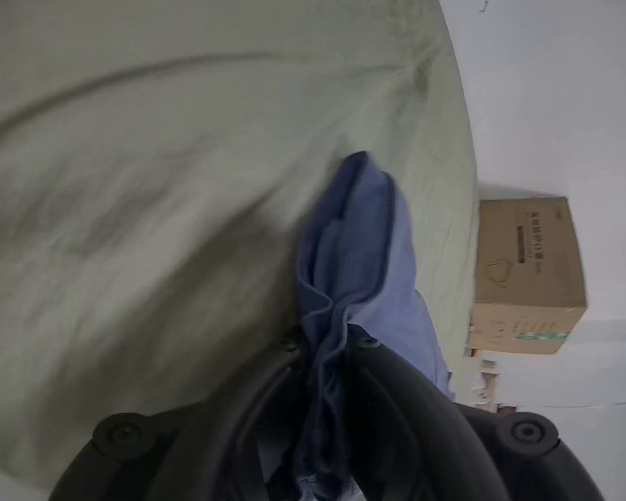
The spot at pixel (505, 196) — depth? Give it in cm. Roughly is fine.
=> About 110 cm.
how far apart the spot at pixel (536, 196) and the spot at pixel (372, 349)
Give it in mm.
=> About 1447 mm.
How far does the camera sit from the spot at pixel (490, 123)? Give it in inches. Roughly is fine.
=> About 34 in.
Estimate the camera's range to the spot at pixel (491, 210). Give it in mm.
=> About 1128 mm.
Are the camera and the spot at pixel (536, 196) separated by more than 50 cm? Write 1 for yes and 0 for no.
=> 1
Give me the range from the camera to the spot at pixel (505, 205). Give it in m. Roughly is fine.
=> About 1.10 m.
